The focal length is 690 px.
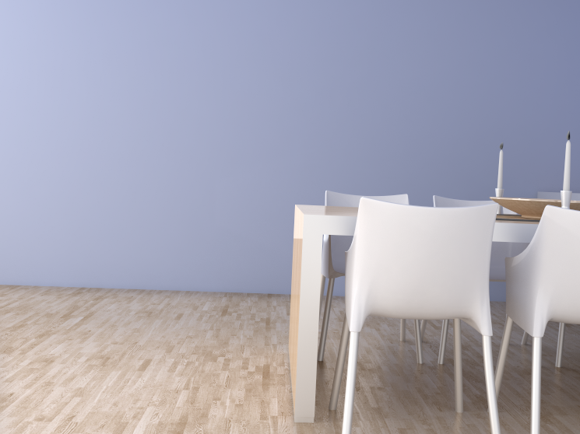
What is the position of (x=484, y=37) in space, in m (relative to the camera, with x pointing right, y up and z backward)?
(1.46, 1.35, -5.05)

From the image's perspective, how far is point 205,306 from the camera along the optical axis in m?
4.51

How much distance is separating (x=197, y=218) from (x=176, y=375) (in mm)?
2241

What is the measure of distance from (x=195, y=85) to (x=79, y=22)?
929 millimetres

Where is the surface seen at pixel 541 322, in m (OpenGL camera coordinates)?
(0.81, -0.34, -2.20)

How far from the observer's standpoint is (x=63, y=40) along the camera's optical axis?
16.4 feet

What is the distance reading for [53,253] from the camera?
199 inches

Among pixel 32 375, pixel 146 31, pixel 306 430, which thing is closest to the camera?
pixel 306 430

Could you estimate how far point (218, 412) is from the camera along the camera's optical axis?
2494 millimetres

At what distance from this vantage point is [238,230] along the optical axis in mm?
5087

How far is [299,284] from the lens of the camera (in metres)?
2.49

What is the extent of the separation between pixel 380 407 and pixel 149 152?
9.97 ft

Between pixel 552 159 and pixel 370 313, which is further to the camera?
pixel 552 159

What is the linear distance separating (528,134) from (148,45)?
9.48 feet

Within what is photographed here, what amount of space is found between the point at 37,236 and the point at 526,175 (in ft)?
11.9

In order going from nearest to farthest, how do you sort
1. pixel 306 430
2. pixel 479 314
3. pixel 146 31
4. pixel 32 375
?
pixel 479 314 → pixel 306 430 → pixel 32 375 → pixel 146 31

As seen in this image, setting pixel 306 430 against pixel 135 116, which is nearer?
pixel 306 430

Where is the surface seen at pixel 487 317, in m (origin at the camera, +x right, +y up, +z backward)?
(0.63, -0.32, -2.20)

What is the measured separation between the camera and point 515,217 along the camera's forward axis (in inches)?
114

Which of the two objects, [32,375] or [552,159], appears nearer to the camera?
[32,375]

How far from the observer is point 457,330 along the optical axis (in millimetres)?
2513

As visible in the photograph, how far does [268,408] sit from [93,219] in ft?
9.59

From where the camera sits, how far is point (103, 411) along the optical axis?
2.48m
